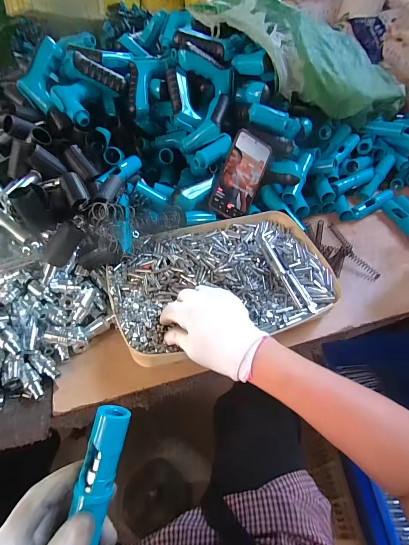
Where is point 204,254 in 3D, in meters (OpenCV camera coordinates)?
(0.000, -0.028, 0.463)

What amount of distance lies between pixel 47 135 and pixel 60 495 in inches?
21.47

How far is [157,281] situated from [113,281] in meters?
0.071

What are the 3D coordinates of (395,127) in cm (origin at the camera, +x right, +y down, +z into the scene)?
(44.0, -33.3, 68.3)

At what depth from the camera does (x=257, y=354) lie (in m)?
0.304

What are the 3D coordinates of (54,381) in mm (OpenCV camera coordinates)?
(-196, 143, 388)

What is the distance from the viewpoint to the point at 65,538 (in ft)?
0.727

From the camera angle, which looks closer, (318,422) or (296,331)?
(318,422)

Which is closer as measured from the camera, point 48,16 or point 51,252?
point 51,252

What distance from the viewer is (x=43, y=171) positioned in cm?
48.5

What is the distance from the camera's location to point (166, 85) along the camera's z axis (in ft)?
1.975

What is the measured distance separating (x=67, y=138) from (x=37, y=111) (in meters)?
0.073

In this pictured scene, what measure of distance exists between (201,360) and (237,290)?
0.469ft

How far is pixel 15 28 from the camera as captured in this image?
192.3 centimetres

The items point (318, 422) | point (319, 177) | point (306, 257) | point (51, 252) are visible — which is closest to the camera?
point (318, 422)

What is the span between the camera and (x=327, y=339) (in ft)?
1.517

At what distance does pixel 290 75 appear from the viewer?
23.57 inches

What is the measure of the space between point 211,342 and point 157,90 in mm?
535

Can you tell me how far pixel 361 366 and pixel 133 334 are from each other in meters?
0.623

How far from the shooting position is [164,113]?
0.629 metres

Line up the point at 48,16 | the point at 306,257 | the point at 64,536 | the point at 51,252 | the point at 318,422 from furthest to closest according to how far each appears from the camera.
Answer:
1. the point at 48,16
2. the point at 306,257
3. the point at 51,252
4. the point at 318,422
5. the point at 64,536

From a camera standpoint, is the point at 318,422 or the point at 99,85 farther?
the point at 99,85

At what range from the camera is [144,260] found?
0.456 metres
